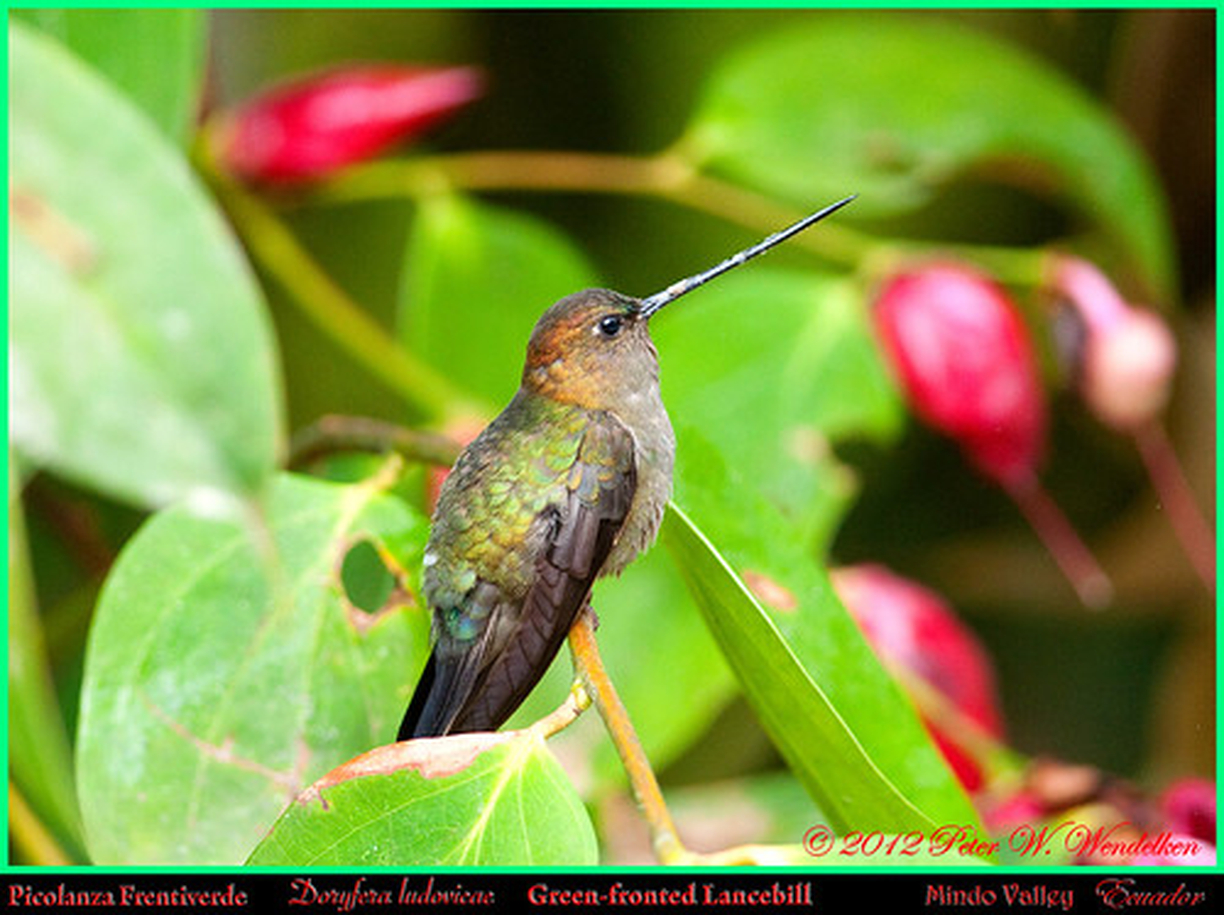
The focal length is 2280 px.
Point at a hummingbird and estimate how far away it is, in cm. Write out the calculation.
Location: (547, 505)
Edges: (429, 735), (850, 196)
Apparent span = sqrt((850 - 429)^2 + (735 - 196)^2) = 684 px
Real span ≈ 9.7 cm
Depth = focal length * real span / apparent span = 2280 * 9.7 / 684 = 32.3 cm
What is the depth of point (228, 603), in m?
0.34
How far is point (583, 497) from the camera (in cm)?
31.9
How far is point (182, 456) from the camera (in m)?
0.25
